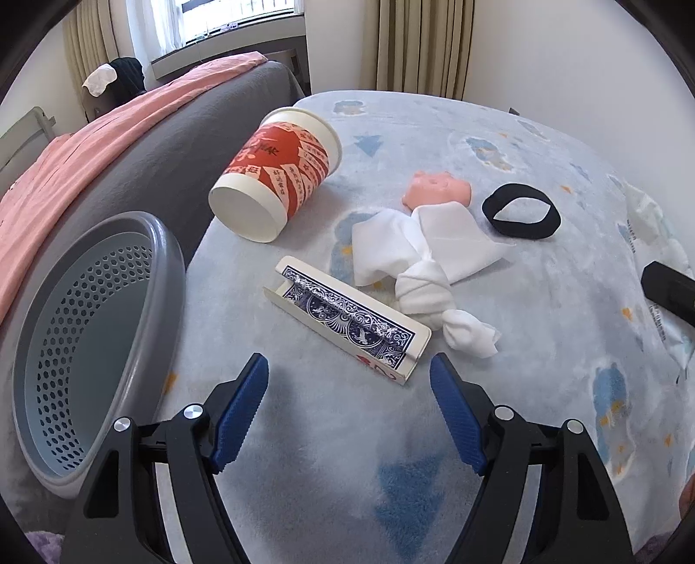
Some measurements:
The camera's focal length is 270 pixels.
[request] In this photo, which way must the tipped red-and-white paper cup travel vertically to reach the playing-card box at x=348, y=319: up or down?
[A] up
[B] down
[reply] B
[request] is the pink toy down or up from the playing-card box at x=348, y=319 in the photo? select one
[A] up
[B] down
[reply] A
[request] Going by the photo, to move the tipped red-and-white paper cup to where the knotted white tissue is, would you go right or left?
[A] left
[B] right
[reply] B
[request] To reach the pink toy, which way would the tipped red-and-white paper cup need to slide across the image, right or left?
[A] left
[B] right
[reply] B
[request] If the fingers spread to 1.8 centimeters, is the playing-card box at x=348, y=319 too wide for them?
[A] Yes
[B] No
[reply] A
